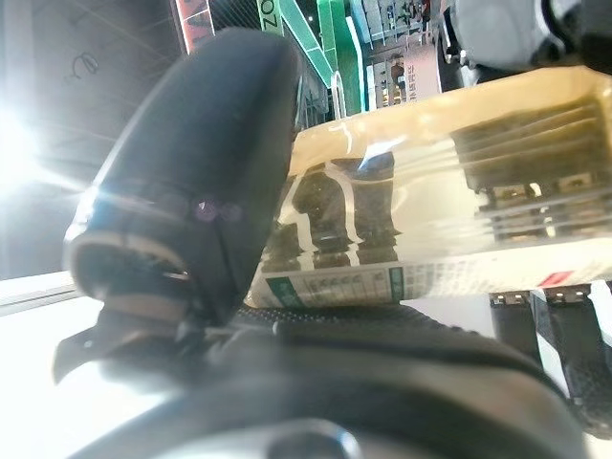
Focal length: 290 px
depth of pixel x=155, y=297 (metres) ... 0.05
